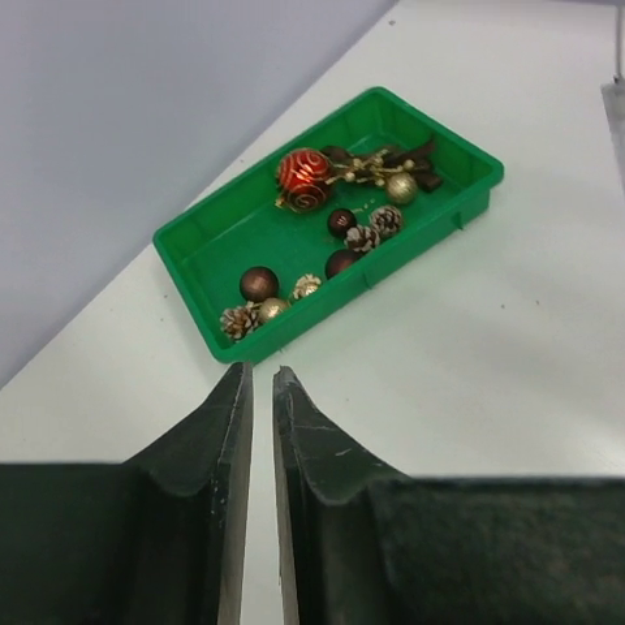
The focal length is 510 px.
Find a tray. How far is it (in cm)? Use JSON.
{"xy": [233, 231], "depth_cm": 71.7}
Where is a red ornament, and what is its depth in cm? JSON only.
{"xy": [304, 172], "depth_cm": 63.5}
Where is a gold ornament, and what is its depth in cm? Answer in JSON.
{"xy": [401, 188], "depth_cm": 61.2}
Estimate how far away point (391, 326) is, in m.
0.556
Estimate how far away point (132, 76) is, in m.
0.650
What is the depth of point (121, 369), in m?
0.666
